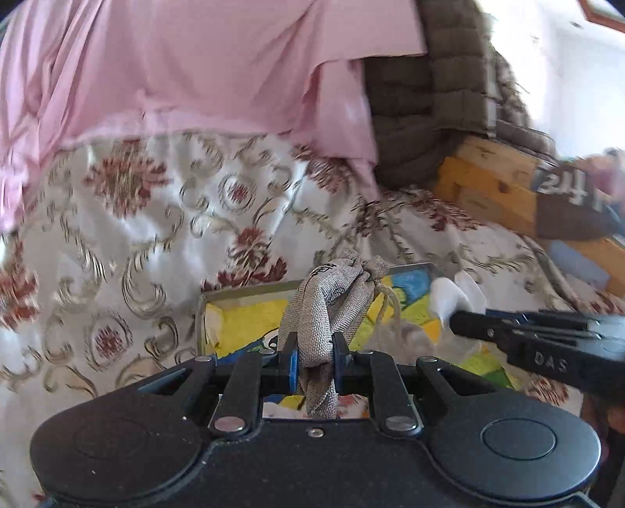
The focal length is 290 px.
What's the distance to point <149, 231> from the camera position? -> ~0.351 metres
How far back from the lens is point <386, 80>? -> ~0.553 metres
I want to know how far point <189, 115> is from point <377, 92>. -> ~0.416 metres
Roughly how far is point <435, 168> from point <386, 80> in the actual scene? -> ~0.235 metres
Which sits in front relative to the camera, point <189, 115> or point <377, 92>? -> point <189, 115>
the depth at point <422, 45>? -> ~0.473 metres
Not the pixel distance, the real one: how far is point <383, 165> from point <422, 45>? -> ~0.311 metres
